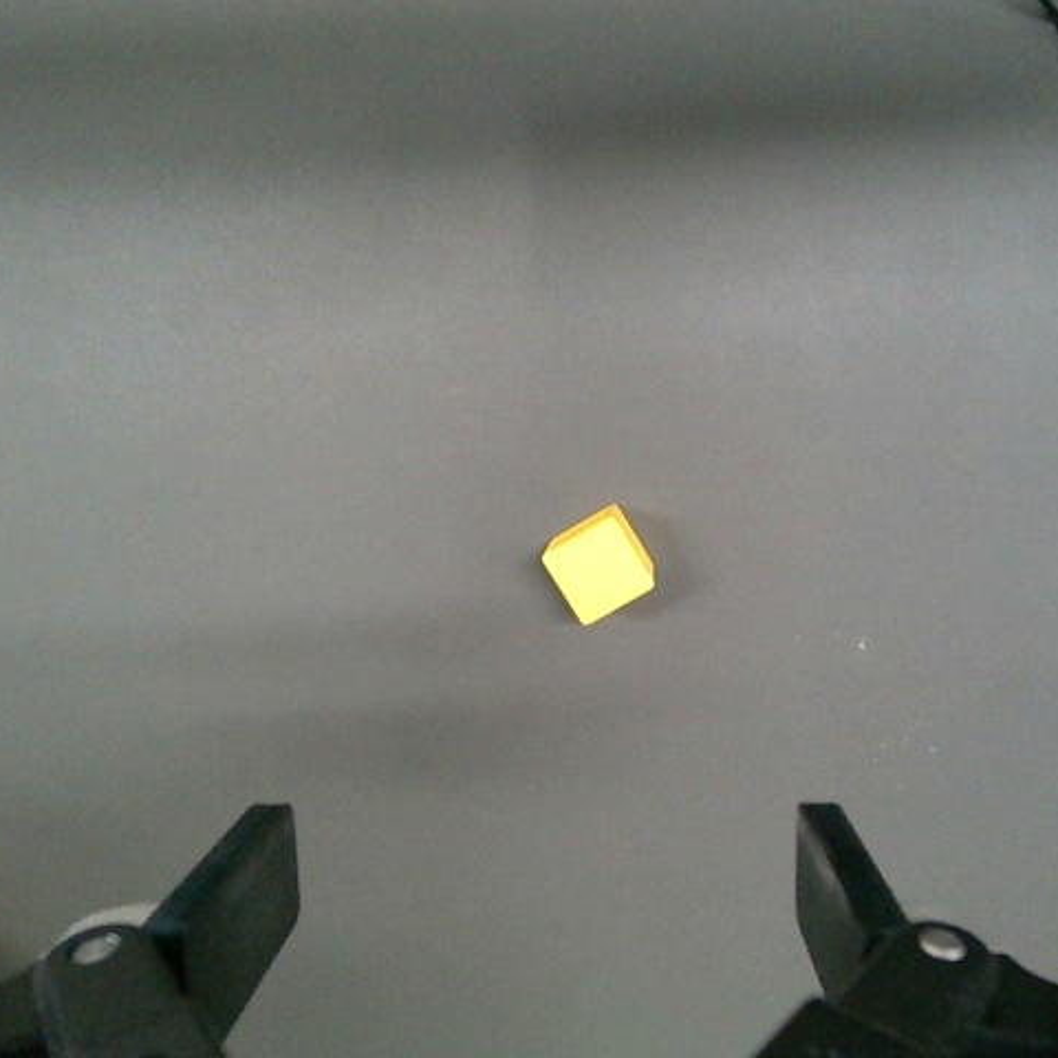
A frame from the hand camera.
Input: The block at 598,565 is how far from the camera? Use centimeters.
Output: 51.3 cm
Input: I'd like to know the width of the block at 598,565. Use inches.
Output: 2.4 in
